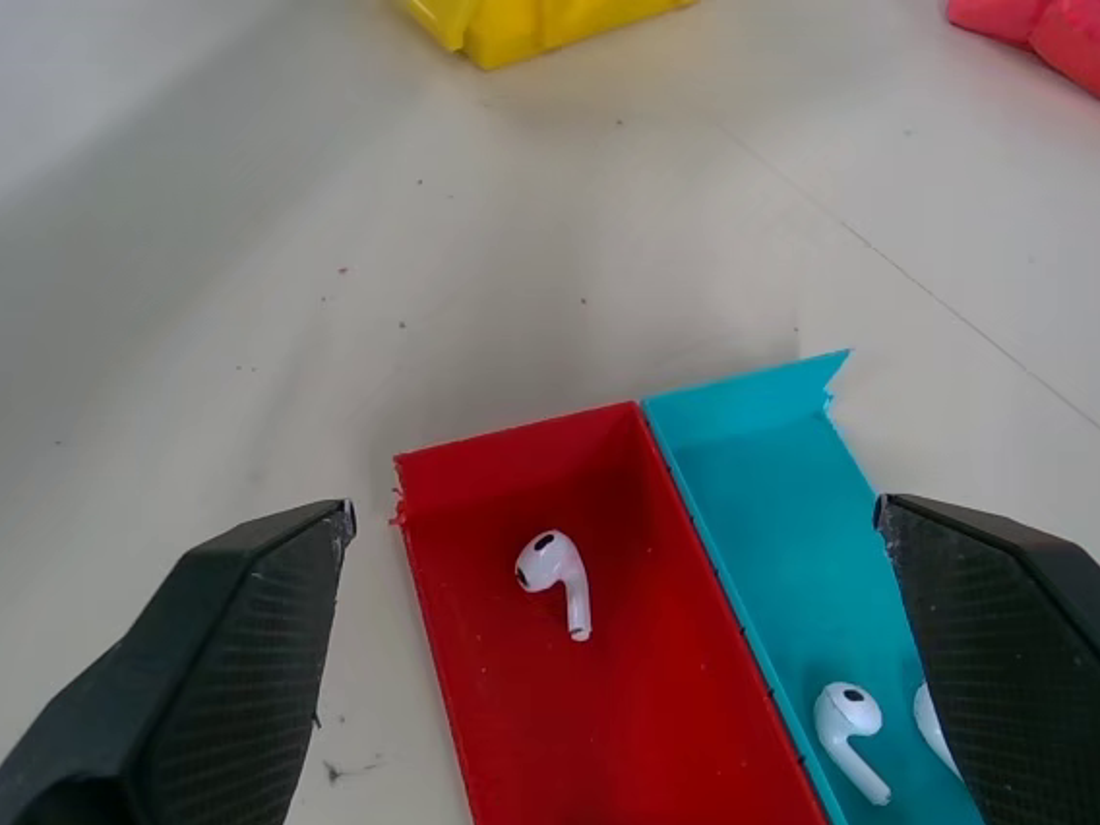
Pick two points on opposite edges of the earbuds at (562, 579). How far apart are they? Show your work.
Physical size ~ 2.5 cm
Edges: (529, 545), (590, 608)
Size in pixels = sqrt((590 - 529)**2 + (608 - 545)**2) = 88 px
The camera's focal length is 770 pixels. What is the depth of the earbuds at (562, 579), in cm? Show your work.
Depth = focal length * physical size / size in pixels = 770 * 2.5 / 88 = 21.9 cm
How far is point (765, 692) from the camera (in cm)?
18.0
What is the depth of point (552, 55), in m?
0.390
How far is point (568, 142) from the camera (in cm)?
35.7
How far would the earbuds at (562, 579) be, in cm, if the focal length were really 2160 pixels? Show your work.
Depth = focal length * physical size / size in pixels = 2160 * 2.5 / 88 = 61.4 cm
